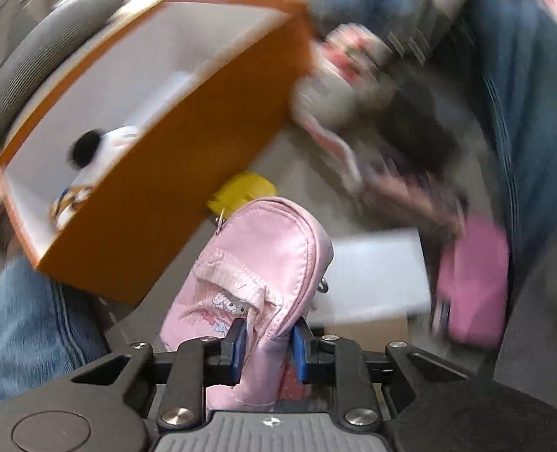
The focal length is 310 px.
the point at <442, 376>/the point at <149, 278> farther from lens = The point at <149, 278>.
the point at <445, 278> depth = 20.2 cm.
the point at <389, 169> or the point at <365, 381> in front = The point at <365, 381>.
distance camera to the point at <466, 38> = 22.0 cm.
depth of the point at <206, 355> = 9.6 cm.
